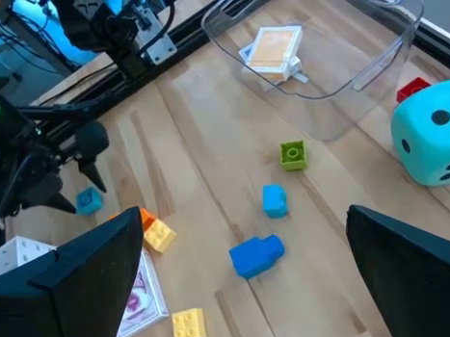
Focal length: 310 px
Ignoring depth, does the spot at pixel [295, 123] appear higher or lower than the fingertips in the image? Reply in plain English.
In the image, the spot at pixel [295, 123] appears higher than the fingertips.
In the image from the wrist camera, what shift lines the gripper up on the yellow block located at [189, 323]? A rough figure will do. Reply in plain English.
Depth aside, aligning with the yellow block located at [189, 323] needs a move of 0.05 meters to the left and 0.23 meters down.
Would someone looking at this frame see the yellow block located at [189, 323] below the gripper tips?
Yes.
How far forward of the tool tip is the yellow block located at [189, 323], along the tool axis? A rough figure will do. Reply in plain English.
Ignoring sideways offset, the yellow block located at [189, 323] is ahead of the fingertips along the gripper's pointing direction by 0.18 meters.
